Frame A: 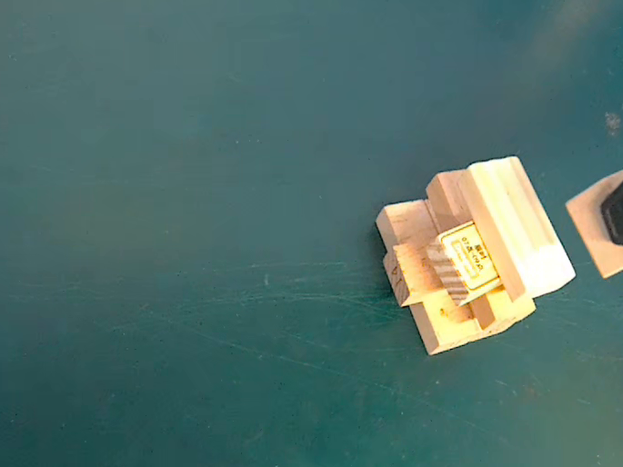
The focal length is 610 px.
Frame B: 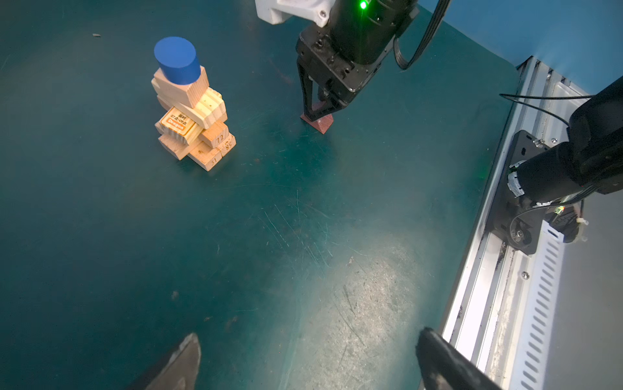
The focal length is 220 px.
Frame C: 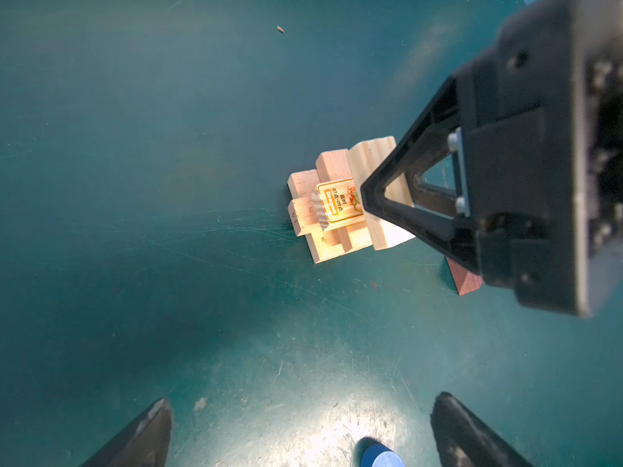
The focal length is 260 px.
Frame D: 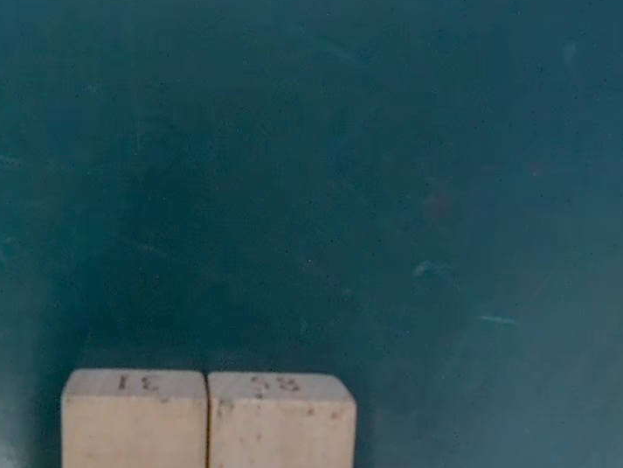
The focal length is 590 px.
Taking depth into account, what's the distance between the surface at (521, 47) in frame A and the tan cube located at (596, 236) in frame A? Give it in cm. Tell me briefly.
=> I get 25.5 centimeters.
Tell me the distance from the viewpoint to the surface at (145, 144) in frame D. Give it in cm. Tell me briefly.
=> 10.2 centimeters from the camera.
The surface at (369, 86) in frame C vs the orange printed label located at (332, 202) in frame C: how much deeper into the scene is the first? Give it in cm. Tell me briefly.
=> 12.7 centimeters behind.
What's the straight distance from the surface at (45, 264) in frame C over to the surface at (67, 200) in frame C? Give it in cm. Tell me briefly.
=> It's about 4.2 centimeters.
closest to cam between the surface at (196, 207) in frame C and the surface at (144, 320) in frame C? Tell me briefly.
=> That would be the surface at (144, 320) in frame C.
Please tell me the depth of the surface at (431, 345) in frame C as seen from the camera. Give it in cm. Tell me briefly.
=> 23.8 centimeters.
